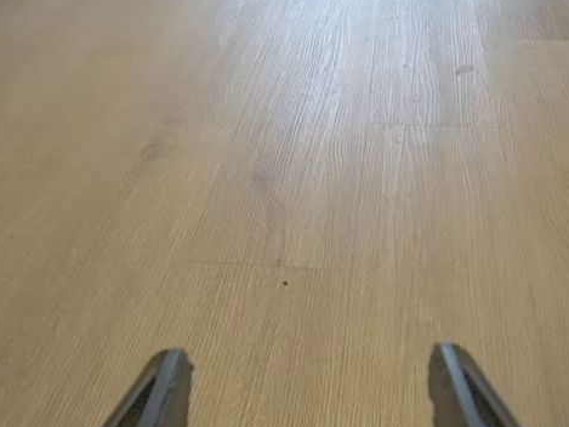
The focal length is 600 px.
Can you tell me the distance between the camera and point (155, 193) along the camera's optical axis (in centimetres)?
78.0

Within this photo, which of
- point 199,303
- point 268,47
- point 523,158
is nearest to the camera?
point 199,303

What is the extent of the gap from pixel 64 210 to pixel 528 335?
21.93 inches

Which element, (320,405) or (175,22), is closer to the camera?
(320,405)

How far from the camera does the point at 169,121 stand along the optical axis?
92.3 centimetres

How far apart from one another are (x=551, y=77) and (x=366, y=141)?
0.341 m

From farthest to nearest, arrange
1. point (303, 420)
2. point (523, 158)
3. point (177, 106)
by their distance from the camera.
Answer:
point (177, 106) > point (523, 158) > point (303, 420)

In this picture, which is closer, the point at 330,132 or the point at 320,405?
the point at 320,405

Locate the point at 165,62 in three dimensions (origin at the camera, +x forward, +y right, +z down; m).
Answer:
(1.086, -0.205, -0.259)

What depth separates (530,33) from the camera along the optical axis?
108.0cm

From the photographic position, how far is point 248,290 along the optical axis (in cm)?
62.9

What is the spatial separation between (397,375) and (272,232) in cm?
24.1

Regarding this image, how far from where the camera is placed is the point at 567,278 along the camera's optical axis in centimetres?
60.7

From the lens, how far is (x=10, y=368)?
1.880 ft

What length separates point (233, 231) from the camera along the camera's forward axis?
2.322ft

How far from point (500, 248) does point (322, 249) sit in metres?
0.194

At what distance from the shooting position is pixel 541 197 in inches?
28.23

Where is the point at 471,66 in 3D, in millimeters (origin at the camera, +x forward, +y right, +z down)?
(996, 304, -237)

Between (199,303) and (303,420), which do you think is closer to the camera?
(303,420)

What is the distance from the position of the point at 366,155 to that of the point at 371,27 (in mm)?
433

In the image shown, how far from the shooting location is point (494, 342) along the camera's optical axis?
549mm

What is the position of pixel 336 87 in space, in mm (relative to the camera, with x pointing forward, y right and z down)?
(969, 83, -194)

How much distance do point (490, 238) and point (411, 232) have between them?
0.283 ft
